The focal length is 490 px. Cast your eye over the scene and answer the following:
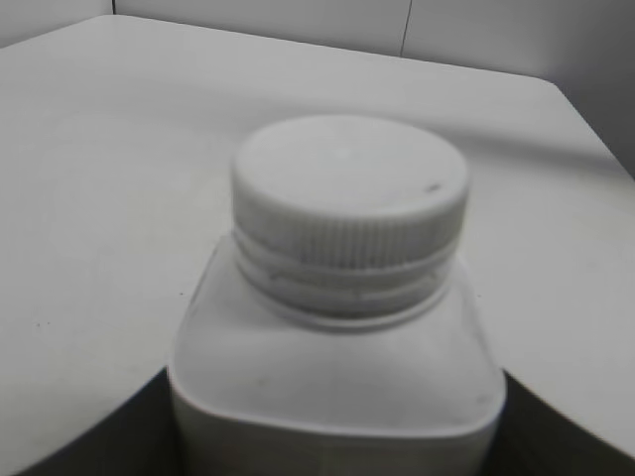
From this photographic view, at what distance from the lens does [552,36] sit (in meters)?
0.50

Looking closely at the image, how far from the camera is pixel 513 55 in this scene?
20.37 inches

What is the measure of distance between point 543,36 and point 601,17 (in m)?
0.05

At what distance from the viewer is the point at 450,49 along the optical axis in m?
0.53

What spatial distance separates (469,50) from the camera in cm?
52.4

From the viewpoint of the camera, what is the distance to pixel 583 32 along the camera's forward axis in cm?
49.3

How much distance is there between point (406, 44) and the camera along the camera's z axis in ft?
1.75

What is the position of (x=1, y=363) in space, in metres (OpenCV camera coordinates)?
(-0.112, 0.049, 0.173)

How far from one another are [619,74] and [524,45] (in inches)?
3.98

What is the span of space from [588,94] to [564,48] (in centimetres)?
5.7

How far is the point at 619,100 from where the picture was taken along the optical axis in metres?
0.52

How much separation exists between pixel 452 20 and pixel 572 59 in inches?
5.10

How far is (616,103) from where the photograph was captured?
0.52 meters

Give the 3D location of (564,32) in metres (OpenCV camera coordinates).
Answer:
(0.246, -0.195, 0.497)

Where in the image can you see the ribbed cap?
[349,193]
